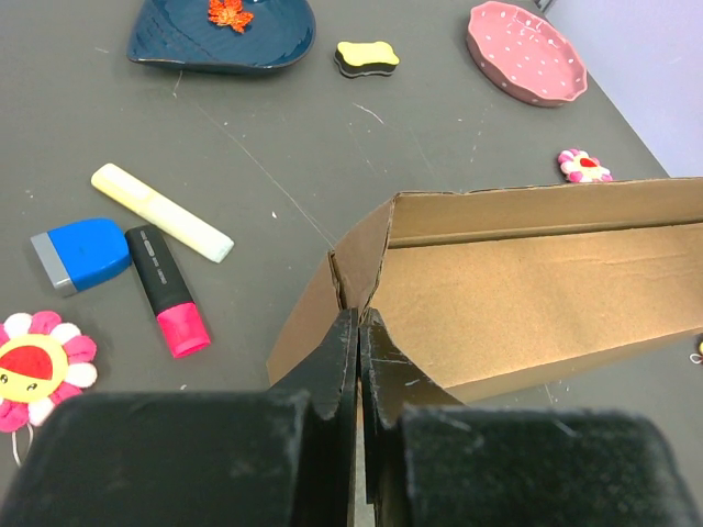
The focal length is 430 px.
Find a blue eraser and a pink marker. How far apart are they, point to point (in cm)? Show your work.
Blue eraser: pixel (84, 253), depth ≈ 29.2 cm
Pink marker: pixel (174, 307), depth ≈ 29.9 cm
Difference across the image ≈ 7.1 cm
Depth difference = 29.9 − 29.2 = 0.7 cm
Straight-line distance = √(difference across the image² + depth difference²) = √(7.1² + 0.7²) = 7.1 cm
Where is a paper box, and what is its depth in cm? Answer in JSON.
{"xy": [509, 290], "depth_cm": 18.9}
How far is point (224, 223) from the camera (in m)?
0.359
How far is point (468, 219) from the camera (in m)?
0.176
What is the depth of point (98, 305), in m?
0.299
